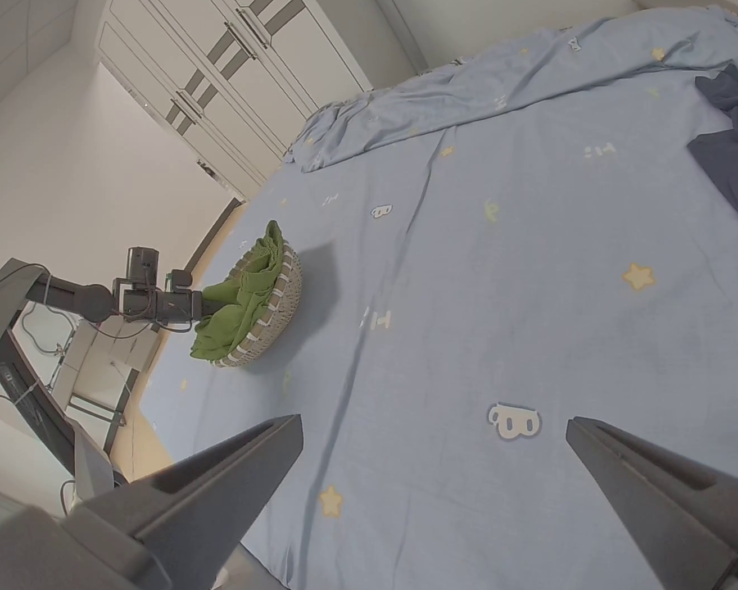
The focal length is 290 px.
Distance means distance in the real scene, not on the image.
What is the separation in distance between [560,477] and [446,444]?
115mm

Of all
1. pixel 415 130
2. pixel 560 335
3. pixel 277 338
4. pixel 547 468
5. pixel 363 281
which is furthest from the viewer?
pixel 415 130

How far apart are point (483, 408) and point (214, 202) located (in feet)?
13.084

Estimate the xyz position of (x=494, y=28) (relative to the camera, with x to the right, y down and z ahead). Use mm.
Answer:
(563, -1340, 1028)

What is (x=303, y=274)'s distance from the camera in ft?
1.985

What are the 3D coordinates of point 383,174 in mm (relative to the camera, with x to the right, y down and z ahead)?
(27, -281, 654)

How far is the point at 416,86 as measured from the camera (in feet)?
2.498

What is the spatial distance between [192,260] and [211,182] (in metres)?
0.970

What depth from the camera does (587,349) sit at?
0.228m

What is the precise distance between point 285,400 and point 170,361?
2.107ft

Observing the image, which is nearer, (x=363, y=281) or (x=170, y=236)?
(x=363, y=281)

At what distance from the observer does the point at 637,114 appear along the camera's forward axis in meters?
0.305

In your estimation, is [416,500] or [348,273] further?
[348,273]

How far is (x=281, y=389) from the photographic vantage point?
461 millimetres

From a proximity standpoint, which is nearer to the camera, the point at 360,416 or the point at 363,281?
the point at 360,416

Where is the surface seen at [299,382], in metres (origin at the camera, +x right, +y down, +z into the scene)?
(-0.108, 0.133, 0.442)

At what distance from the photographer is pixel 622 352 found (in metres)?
0.203

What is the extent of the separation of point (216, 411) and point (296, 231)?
0.459 meters

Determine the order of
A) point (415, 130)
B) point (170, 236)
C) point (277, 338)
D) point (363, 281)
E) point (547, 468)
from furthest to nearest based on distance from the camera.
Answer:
point (170, 236) → point (415, 130) → point (277, 338) → point (363, 281) → point (547, 468)

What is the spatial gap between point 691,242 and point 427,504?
398 mm

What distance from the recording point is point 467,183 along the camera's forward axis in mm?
459

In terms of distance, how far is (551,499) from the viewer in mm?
185

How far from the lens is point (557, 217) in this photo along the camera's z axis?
12.53 inches
